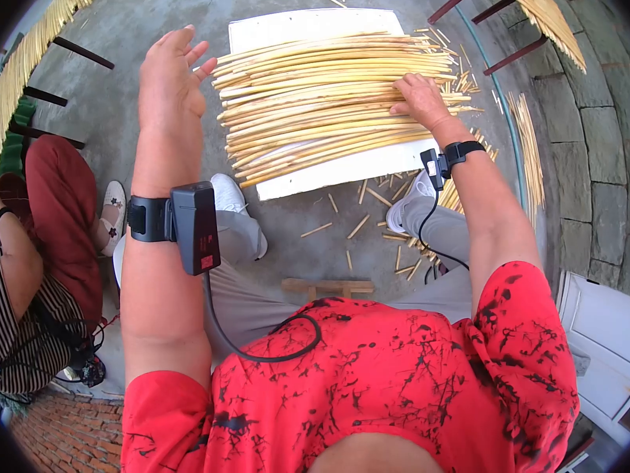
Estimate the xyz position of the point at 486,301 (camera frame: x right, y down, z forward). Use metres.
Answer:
(0.183, 0.070, 0.206)

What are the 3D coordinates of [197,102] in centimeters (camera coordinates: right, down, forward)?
(-10.1, -11.4, 16.6)

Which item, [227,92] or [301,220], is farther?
[301,220]

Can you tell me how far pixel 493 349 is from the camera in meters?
0.154

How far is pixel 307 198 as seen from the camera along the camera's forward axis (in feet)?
2.255

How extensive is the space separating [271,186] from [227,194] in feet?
0.744

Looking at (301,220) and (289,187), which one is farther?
(301,220)

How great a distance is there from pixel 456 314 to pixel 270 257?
1.698 feet

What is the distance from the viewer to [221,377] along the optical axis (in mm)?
192

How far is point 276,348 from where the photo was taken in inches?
8.38

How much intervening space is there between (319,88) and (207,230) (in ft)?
1.215

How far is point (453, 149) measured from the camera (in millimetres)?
306

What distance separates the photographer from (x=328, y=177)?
452 mm

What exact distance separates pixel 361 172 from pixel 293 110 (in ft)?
0.585

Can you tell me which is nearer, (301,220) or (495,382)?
(495,382)

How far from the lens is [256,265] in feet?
2.325

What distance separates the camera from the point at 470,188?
289 millimetres

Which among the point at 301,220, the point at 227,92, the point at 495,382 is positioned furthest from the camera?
the point at 301,220

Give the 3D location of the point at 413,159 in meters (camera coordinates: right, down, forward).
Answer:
(0.209, -0.162, 0.465)

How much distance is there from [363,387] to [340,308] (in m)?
0.182

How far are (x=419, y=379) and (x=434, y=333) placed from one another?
52 mm

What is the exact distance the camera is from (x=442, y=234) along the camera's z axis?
20.18 inches

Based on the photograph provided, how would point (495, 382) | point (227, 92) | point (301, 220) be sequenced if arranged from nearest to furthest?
point (495, 382), point (227, 92), point (301, 220)
